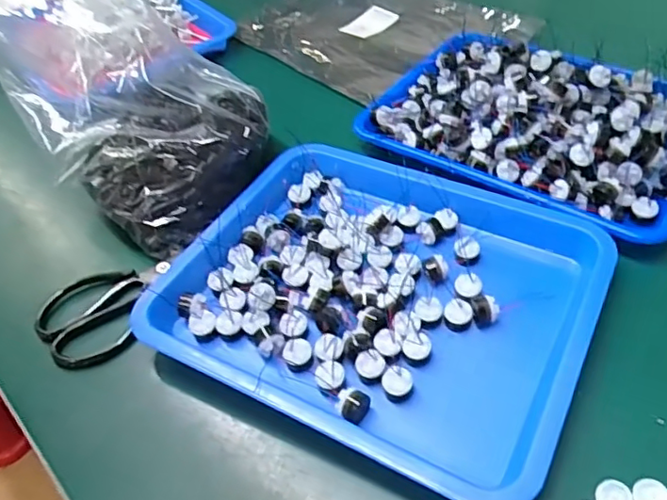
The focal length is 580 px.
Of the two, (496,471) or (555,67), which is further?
(555,67)

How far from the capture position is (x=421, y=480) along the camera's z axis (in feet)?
1.180

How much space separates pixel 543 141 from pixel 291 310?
11.09 inches

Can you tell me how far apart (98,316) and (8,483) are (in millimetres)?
987

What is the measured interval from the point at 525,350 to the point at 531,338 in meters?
0.013

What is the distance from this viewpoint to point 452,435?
1.356 feet

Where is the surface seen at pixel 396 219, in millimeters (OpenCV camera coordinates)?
(58, -28, 535)

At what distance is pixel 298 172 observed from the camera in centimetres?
60.1

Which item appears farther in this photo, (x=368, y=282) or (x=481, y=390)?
(x=368, y=282)

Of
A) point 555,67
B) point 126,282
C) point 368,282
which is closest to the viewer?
point 368,282

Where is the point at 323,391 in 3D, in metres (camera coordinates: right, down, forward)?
(-0.007, 0.104, 0.439)

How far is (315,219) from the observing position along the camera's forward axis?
549 millimetres

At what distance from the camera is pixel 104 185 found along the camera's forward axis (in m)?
0.565

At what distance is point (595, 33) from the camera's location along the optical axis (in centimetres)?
101.2

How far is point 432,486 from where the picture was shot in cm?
35.6

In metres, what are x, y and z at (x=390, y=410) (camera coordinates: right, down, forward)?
(0.042, 0.116, 0.426)

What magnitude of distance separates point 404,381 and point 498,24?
22.69 inches

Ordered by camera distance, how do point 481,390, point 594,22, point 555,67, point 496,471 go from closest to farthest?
point 496,471 → point 481,390 → point 555,67 → point 594,22

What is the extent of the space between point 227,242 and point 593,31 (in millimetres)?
841

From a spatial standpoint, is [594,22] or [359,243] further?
[594,22]

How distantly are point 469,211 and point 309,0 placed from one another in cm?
58.0

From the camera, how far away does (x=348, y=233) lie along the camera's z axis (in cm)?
53.1

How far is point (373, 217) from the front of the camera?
1.704 ft
